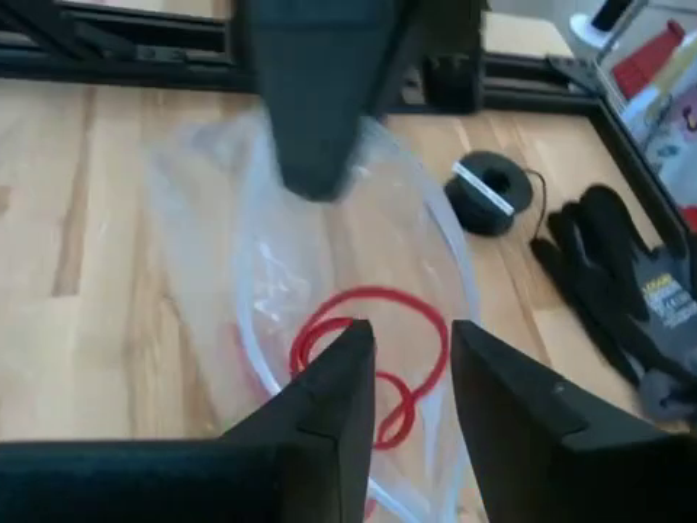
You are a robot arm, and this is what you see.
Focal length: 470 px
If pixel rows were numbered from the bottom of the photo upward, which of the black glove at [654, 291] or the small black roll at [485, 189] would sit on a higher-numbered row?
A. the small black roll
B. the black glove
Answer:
A
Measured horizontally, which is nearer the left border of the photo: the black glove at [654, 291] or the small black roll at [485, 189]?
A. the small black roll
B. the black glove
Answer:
A
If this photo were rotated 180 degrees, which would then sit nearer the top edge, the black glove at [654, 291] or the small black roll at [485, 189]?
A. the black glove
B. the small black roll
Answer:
A
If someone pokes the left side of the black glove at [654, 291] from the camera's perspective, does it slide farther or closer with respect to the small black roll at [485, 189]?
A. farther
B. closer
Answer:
A
